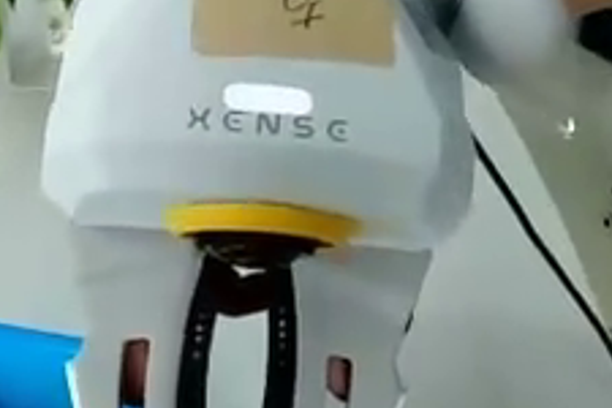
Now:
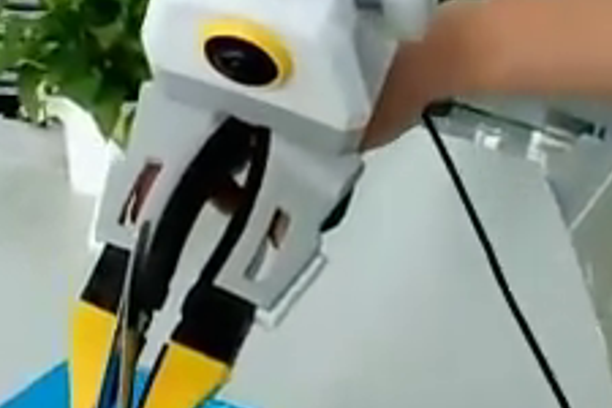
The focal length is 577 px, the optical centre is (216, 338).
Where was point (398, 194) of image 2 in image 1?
hidden
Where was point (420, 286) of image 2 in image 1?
hidden
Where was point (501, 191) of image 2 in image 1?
hidden
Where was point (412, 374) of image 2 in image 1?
hidden
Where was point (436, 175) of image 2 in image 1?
hidden
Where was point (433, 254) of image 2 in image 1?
hidden
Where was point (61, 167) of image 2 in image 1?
out of view
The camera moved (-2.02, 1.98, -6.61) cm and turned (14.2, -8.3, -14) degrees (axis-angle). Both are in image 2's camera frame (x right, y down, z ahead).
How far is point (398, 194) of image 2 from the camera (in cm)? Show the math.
Same point in image 1: hidden, so can't triangulate
Depth by eye ~ 89.1 cm
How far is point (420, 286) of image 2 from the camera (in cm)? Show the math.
Same point in image 1: hidden, so can't triangulate
Depth by eye ~ 57.4 cm
